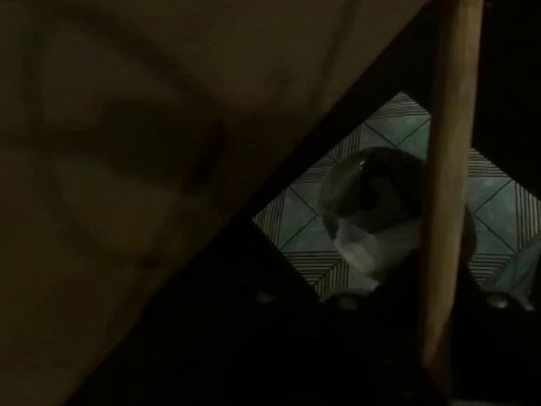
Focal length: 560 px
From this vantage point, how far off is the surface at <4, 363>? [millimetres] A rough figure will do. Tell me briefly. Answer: Looks like 371 millimeters.
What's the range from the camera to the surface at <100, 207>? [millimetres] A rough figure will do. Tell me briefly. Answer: 363 millimeters or so.
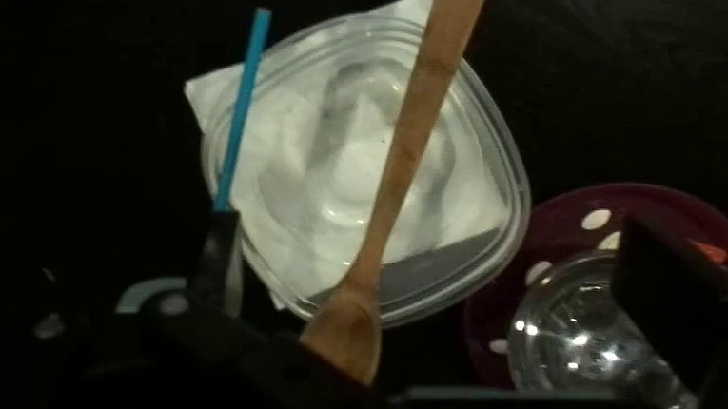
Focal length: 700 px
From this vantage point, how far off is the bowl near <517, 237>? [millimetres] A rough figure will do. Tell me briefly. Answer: Looks like 386 millimeters.
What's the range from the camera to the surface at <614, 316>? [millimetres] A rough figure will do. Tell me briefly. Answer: 467 millimeters or so.
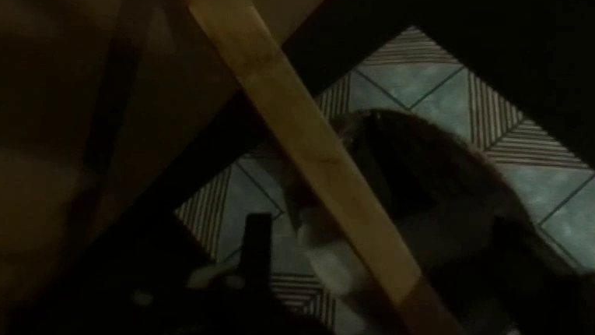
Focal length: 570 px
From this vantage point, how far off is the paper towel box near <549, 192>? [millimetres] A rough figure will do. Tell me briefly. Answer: Looks like 184 millimeters.
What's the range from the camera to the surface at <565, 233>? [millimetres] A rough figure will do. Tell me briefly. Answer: 178 millimeters or so.
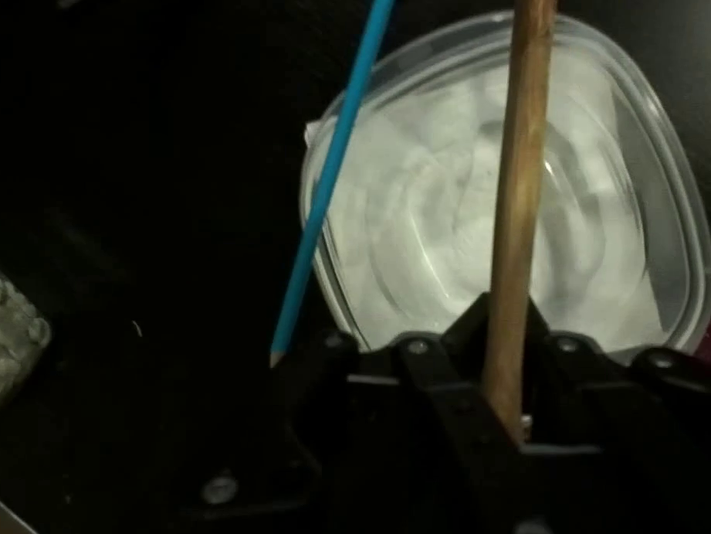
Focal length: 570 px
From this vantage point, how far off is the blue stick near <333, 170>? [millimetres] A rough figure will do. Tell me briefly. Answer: Looks like 229 millimeters.
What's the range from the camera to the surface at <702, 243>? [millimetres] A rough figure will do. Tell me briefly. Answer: 209 millimeters or so.
